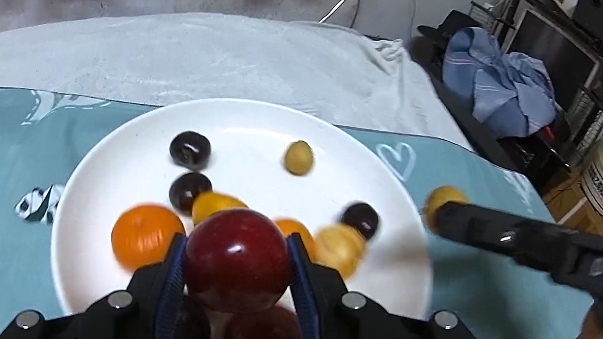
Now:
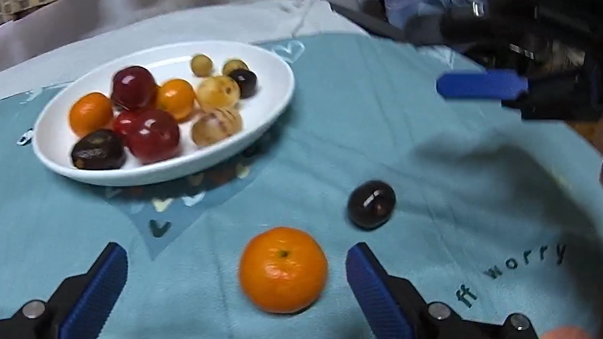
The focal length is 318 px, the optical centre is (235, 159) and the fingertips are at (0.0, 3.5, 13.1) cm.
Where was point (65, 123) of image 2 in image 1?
[104, 238]
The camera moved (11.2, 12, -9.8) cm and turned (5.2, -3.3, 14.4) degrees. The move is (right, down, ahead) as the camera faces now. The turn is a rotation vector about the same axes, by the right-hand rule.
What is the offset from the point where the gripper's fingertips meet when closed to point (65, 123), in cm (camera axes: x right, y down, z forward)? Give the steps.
Match in image 1: (104, 238)
Lens distortion: large, but it has little effect on this depth
With the camera's turn undone = (104, 238) rotated by (-5.2, 3.3, -14.4) degrees = (148, 296)
Shift in y = 296 - 123 = 173 px
Pixels from centre = 296 - 159 = 137 px
Depth = (focal length * move down - pixels from centre * move ahead) / shift = (318 * 12 - 137 * (-9.8)) / 173 = (3816 - (-1342.6)) / 173 = 5158.6 / 173 = 29.8 cm
Right of the camera ≈ -17.8 cm
Down from the camera ≈ -3.8 cm
Offset = (right, down, depth) - fingertips = (-17.8, -3.8, 29.8) - (0.0, 3.5, 13.1) = (-17.8, -7.3, 16.7) cm
Between the fingers? no
